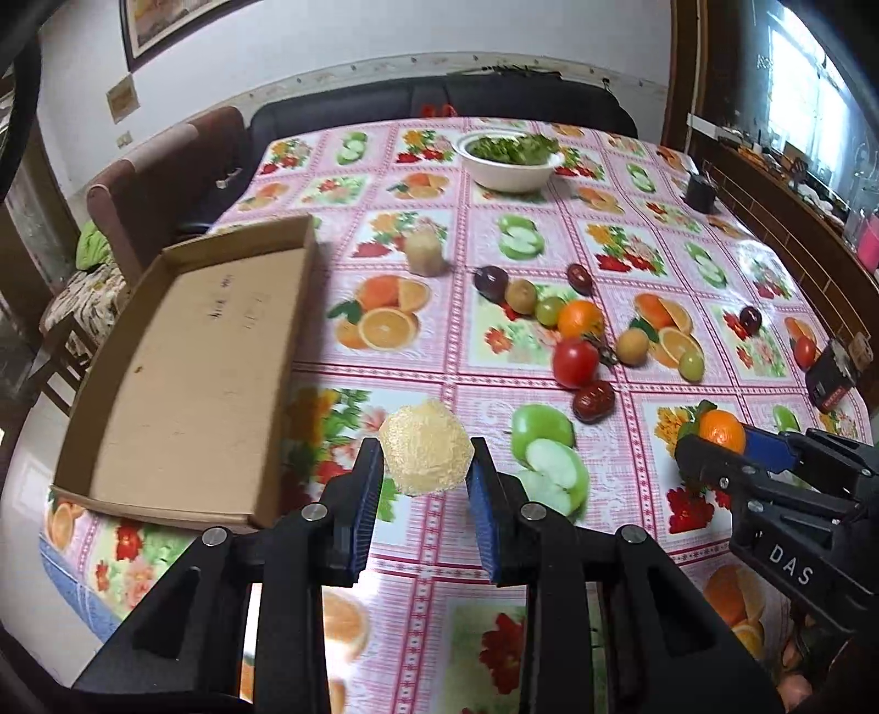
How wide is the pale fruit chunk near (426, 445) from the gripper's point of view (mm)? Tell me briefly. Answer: Around 27mm across.
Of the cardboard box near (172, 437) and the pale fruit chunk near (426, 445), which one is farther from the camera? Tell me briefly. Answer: Looks like the cardboard box.
